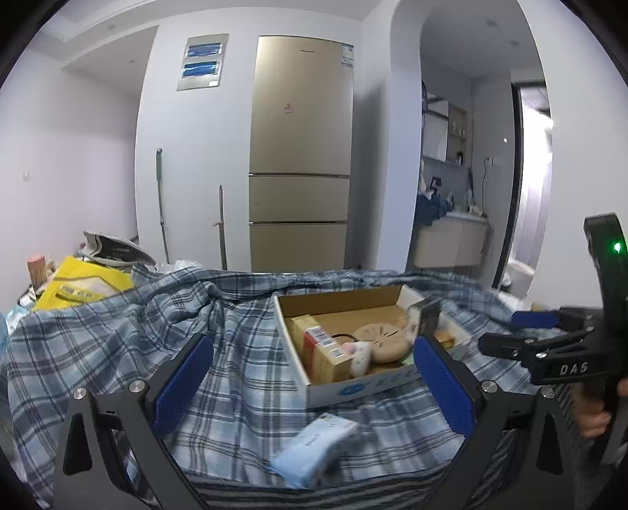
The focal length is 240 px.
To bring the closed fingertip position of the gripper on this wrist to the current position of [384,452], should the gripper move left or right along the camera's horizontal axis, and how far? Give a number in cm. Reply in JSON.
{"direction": "right", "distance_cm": 6.5}

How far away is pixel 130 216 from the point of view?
2.613 meters

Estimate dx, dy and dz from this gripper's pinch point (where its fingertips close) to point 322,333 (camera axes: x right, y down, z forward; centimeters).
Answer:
(1.0, 3.9, 12.3)

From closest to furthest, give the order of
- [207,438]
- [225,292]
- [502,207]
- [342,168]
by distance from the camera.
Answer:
[207,438] < [225,292] < [342,168] < [502,207]

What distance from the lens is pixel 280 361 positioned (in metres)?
0.290

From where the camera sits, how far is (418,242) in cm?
156.5

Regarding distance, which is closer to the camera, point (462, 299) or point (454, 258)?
point (462, 299)

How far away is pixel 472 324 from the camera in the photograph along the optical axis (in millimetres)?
370

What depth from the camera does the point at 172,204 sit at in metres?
1.479

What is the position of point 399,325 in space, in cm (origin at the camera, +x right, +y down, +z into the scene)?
(14.0, 9.9, 36.7)

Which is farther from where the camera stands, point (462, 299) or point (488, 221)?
point (488, 221)

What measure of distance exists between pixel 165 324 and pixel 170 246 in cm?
156.5

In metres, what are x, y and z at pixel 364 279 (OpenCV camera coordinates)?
(0.112, 0.033, 0.525)

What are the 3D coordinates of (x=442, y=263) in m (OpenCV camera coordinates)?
(0.974, -0.008, 1.637)

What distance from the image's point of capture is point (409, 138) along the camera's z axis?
1.251 m

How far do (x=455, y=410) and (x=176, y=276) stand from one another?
1.405 feet

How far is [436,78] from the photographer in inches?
58.26

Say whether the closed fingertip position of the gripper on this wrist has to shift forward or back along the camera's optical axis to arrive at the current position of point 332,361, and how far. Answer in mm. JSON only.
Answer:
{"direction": "forward", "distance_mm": 83}

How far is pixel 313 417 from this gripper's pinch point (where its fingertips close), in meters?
0.143

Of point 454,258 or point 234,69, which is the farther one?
point 454,258

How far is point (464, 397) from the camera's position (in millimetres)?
61

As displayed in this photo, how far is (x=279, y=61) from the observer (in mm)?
892

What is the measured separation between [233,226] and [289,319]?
1422mm

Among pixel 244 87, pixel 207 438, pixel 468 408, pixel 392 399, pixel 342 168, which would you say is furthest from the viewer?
pixel 244 87

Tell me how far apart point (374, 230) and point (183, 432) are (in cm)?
149.5

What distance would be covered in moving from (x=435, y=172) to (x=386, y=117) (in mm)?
816

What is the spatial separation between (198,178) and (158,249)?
62.0cm
